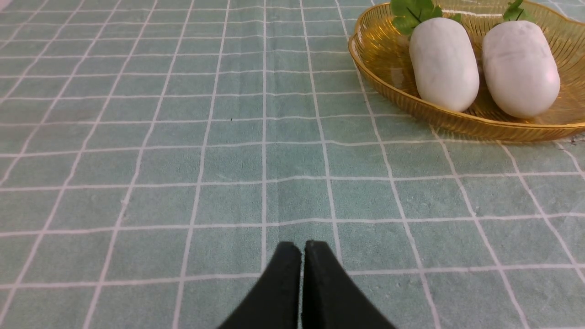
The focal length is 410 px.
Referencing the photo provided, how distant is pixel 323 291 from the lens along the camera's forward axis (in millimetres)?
87

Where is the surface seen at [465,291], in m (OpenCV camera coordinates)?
(0.100, 0.071, 0.243)

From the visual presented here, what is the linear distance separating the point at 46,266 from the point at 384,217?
214 millimetres

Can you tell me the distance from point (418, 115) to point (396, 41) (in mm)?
137

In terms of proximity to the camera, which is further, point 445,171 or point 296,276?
point 445,171

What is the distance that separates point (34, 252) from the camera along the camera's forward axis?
0.254m

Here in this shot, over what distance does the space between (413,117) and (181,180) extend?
8.14 inches

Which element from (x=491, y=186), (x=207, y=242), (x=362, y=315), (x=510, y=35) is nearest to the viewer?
(x=362, y=315)

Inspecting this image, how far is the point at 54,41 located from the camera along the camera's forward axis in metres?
0.460

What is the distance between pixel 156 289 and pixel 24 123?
0.214 metres

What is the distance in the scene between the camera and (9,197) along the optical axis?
286 mm

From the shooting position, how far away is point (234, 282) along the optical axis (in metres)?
0.243

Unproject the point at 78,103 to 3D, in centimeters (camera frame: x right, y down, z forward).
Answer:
(-19.4, -5.9, 37.2)

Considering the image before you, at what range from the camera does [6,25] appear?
0.488 meters

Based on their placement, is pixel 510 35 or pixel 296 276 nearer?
pixel 296 276

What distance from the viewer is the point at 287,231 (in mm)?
272

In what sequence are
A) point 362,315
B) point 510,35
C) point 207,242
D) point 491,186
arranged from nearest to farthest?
point 362,315 < point 207,242 < point 491,186 < point 510,35

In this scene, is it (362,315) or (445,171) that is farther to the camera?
(445,171)

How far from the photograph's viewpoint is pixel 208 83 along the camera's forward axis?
0.405 m

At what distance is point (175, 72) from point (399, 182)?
25.1cm

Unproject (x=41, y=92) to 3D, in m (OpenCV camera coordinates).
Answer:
(-0.234, -0.072, 0.384)

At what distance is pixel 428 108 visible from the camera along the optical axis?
33.3 cm

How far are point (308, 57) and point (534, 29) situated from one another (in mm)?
215
